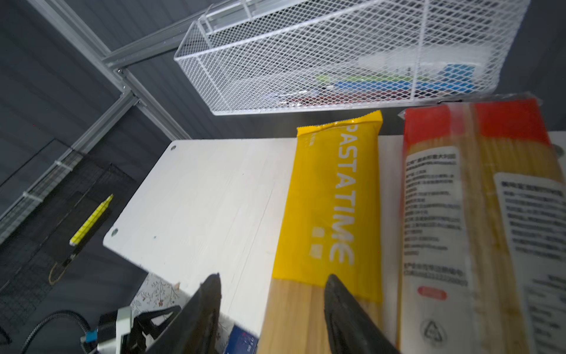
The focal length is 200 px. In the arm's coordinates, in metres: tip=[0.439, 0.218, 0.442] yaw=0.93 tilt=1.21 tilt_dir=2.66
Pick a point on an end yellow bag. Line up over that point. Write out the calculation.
End yellow bag: at (329, 239)
Where the gripper would land: (298, 304)
Offset right in the picture ≈ 0.027 m
Offset up in the picture ≈ 0.035 m
Picture right, in the arm's axes = (cos(yaw), sin(yaw)) = (cos(0.93), sin(0.93)) = (0.598, 0.802)
Picture up, in the arm's axes = (-sin(yaw), cos(yaw)) = (-0.802, 0.598)
Move = offset right × picture right + offset up × picture up = 0.027 × (0.598, 0.802) + 0.035 × (-0.802, 0.598) = (-0.012, 0.043) m
Goal = tip + move = (0.439, 0.218) + (-0.012, 0.043) = (0.427, 0.261) m
Distance to move = √((-0.012)² + 0.043²) = 0.045 m
Lined up before the move (within 0.02 m)? 0.045 ≥ 0.02, so no
